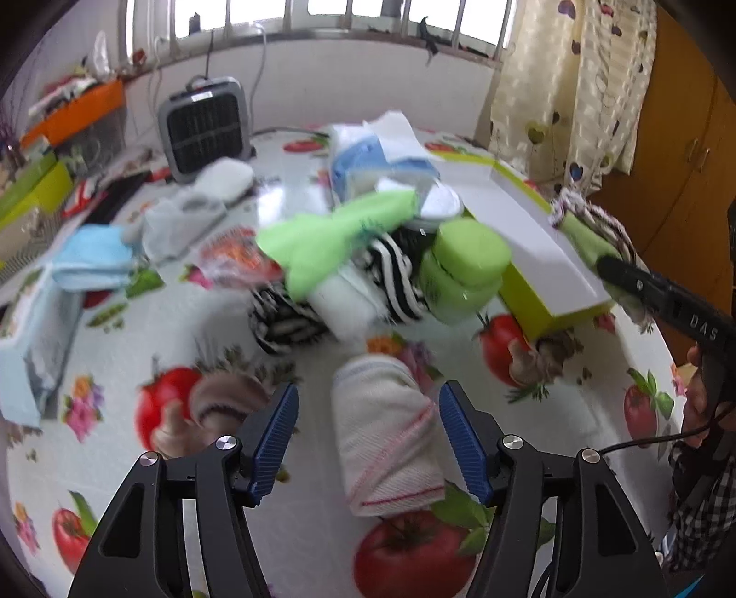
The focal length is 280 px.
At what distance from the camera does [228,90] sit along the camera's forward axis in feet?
0.761

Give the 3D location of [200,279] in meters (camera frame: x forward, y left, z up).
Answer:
(0.203, 0.136, 0.027)

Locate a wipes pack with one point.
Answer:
(32, 331)

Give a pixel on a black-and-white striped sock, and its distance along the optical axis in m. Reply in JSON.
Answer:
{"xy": [295, 318], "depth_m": 0.158}

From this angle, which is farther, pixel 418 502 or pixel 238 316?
pixel 238 316

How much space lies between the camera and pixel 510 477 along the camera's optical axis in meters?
0.061

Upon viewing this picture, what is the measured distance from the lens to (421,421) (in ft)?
0.367

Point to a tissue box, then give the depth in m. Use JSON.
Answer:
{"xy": [377, 161], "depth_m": 0.211}

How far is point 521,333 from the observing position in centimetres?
20.3

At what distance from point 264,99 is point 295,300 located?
25.11 inches

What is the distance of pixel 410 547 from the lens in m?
0.111

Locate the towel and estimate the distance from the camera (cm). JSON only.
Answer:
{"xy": [594, 235], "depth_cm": 14.0}

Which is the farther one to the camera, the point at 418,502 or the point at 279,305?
the point at 279,305

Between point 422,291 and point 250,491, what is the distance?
0.545ft

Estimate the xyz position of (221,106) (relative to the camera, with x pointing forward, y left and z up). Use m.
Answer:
(0.243, 0.176, 0.251)

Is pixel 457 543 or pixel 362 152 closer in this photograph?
pixel 457 543

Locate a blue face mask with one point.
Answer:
(92, 258)

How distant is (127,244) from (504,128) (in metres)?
0.848

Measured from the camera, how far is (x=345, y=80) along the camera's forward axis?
0.505 meters

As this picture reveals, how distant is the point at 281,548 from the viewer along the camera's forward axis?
104 millimetres

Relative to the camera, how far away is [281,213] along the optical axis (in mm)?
262

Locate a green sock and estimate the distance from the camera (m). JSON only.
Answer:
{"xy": [331, 235], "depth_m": 0.160}

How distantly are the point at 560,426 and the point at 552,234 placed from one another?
0.246m
